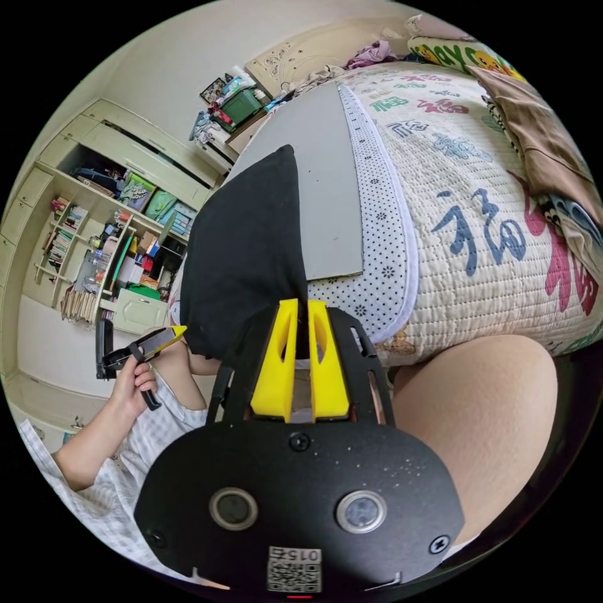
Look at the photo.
1. What's the z-distance of the spot at pixel x=159, y=262 from the camera? (in cm)
~173.6 cm
2. How much distance separates the camera from the spot at pixel x=288, y=306? (in cm)
~11.2 cm
3. For this image, determine the depth of the spot at pixel x=452, y=255. (in cm)
~11.5 cm
4. What's the distance between the spot at pixel x=424, y=343 and the spot at pixel x=241, y=372? (in cm)
~16.0 cm
5. What's the z-distance of the spot at pixel x=241, y=372 from the camera? (in cm)
~7.1 cm
6. Depth to the spot at pixel x=378, y=203, please. (in cm)
~16.1 cm
7. Tell me the distance from the viewpoint to the spot at pixel x=184, y=222. (in cm)
~178.1 cm
8. The spot at pixel x=424, y=343 — depth? (in cm)
~14.4 cm
